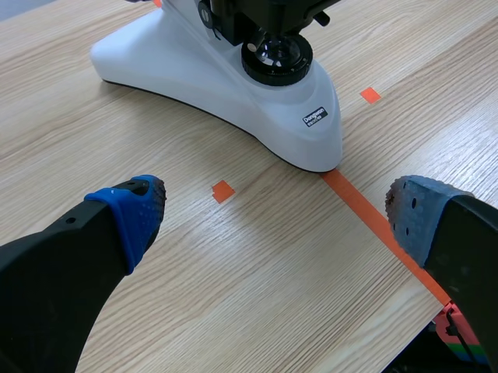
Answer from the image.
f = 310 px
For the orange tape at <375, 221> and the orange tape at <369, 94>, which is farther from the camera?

Looks like the orange tape at <369, 94>.

